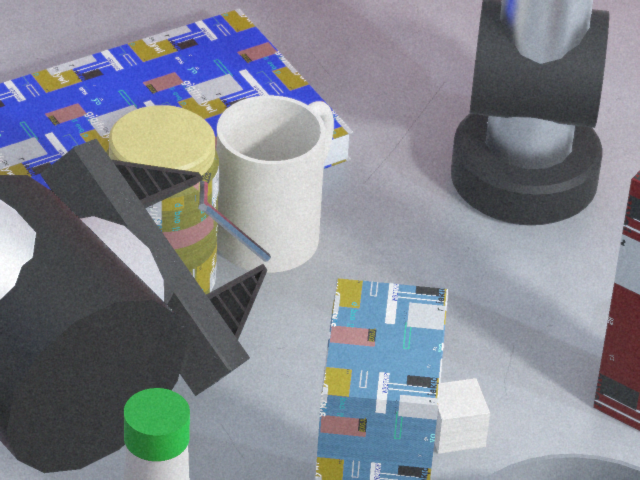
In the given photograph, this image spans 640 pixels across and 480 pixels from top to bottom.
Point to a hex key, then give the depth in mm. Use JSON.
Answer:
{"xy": [227, 224], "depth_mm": 1528}

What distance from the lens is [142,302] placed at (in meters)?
1.251

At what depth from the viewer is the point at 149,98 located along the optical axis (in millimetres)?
1778

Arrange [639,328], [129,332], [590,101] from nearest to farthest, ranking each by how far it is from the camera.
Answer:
[129,332] < [639,328] < [590,101]

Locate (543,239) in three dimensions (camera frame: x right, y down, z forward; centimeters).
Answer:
(14.9, 0.0, 172.5)

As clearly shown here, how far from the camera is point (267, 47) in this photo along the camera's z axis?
1.828m

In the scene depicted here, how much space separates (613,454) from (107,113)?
433 millimetres

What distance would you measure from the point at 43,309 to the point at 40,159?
498mm

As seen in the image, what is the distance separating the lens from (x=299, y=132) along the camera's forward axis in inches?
66.41

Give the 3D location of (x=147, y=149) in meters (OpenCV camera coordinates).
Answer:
(-0.106, -0.056, 1.585)

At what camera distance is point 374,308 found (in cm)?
142.0

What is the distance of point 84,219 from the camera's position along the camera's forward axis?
134.9 centimetres

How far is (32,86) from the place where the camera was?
178.2cm

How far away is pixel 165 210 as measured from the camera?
158.9cm

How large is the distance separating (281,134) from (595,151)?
0.217 meters

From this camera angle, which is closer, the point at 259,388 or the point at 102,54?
the point at 259,388

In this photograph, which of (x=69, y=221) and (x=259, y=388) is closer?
(x=69, y=221)

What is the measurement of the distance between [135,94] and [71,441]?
0.541 meters

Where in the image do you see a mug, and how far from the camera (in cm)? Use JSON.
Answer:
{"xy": [272, 187], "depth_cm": 163.9}
